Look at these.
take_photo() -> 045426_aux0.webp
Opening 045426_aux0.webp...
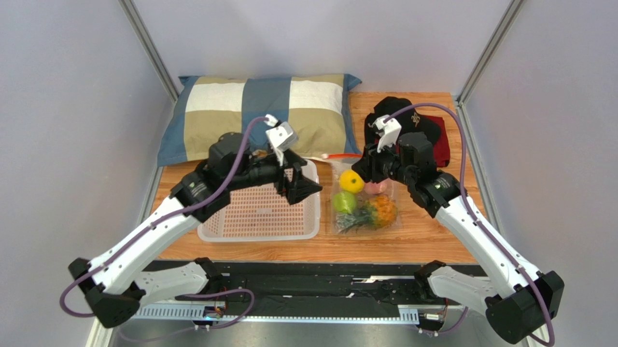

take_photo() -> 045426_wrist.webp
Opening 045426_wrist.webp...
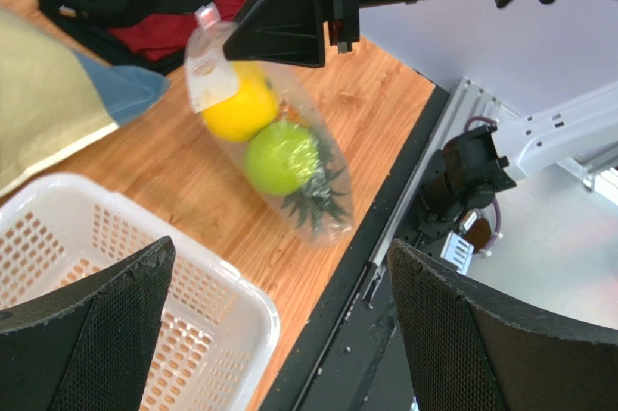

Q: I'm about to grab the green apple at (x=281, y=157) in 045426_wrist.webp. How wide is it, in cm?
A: 8.2 cm
